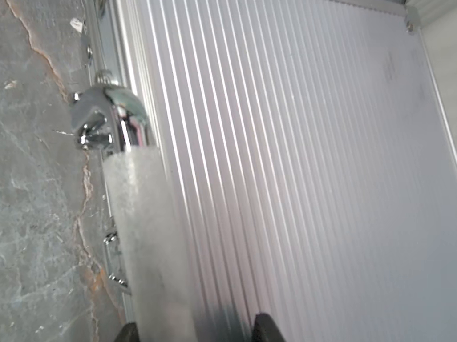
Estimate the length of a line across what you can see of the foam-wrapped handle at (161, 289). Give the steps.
True size ≈ 1.4 cm
Opposite edges: (131, 295), (188, 284)
Apparent size = √((188 - 131)² + (295 - 284)²) = 58 px
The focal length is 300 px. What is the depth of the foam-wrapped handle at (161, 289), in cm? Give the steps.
Depth = focal length × true size / apparent size = 300 × 1.4 / 58 = 7.2 cm
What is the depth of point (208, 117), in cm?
10.5
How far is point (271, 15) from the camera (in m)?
0.131
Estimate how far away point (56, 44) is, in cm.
14.9
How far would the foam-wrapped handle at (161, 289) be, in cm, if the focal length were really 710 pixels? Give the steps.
Depth = focal length × true size / apparent size = 710 × 1.4 / 58 = 17.1 cm
